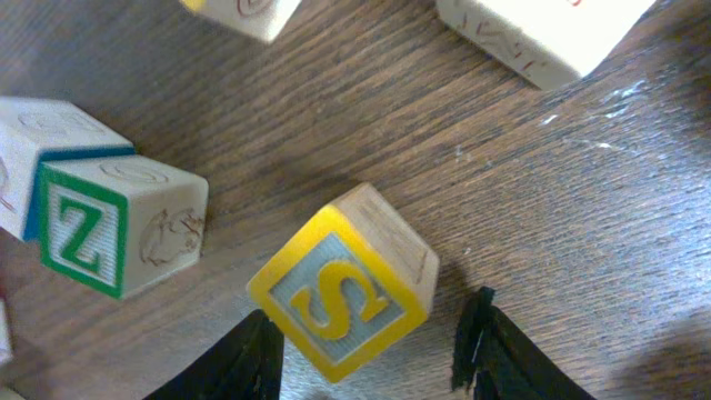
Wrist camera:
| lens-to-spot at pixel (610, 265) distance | 90 mm |
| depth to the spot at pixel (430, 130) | 97 mm |
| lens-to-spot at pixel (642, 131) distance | 83 mm |
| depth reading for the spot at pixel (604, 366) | 95 mm |
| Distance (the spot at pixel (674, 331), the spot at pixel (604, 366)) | 18 mm |
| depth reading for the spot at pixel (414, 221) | 103 mm |
